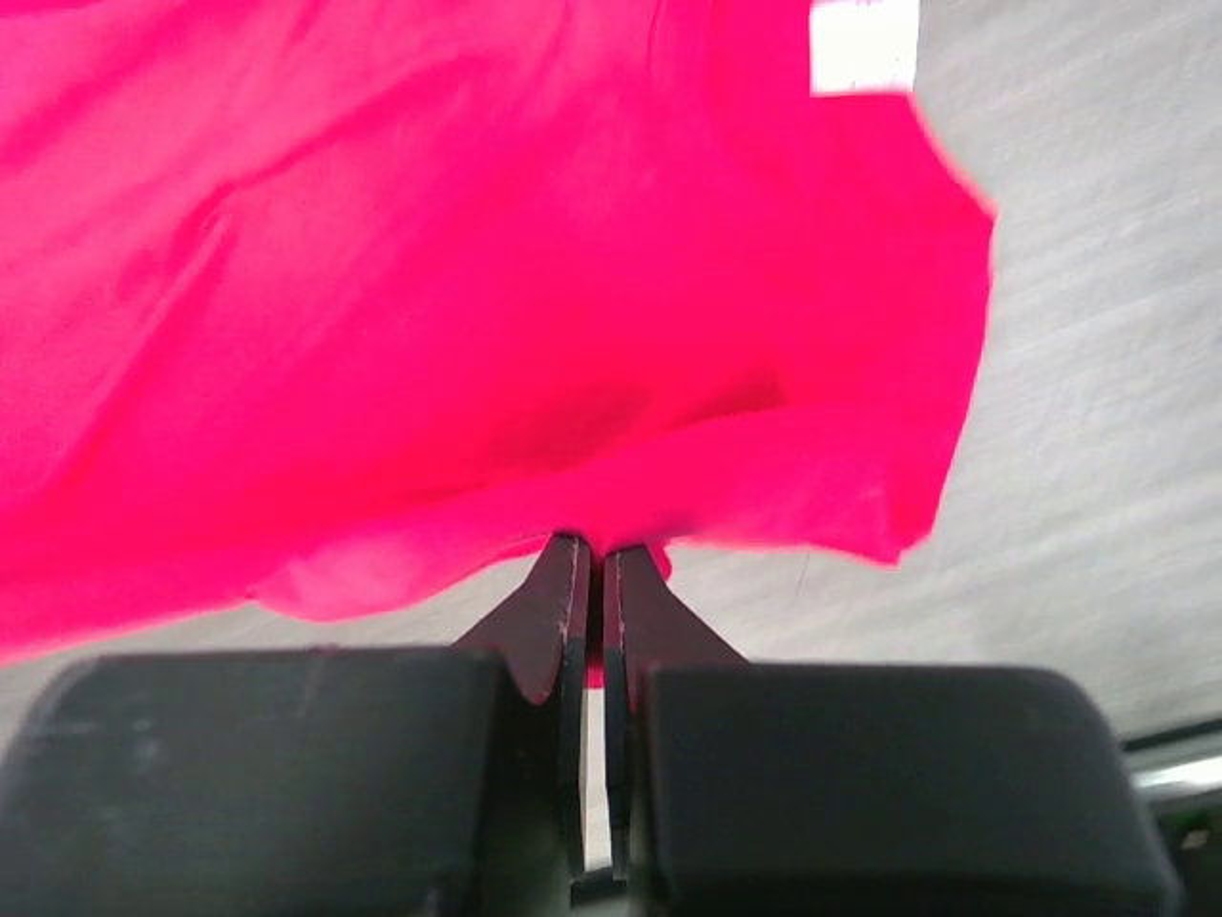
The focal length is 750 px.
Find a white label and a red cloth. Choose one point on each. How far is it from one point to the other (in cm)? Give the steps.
White label: pixel (863, 41), depth ≈ 25.5 cm
Red cloth: pixel (478, 268), depth ≈ 29.6 cm
Gap across the image ≈ 15.6 cm
Depth gap = 29.6 - 25.5 = 4.1 cm
Straight-line distance = √(gap across the image² + depth gap²) = √(15.6² + 4.1²) = 16.1 cm
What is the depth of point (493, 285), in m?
0.296
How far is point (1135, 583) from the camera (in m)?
0.272
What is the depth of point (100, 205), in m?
0.328
